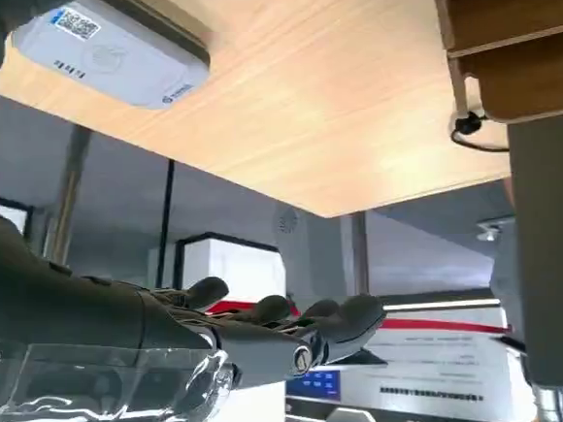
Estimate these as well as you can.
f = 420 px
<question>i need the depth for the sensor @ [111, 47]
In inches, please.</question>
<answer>Around 11.0 inches</answer>
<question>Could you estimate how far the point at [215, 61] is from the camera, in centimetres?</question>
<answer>Around 33.8 centimetres</answer>
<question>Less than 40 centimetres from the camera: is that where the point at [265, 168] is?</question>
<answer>No</answer>
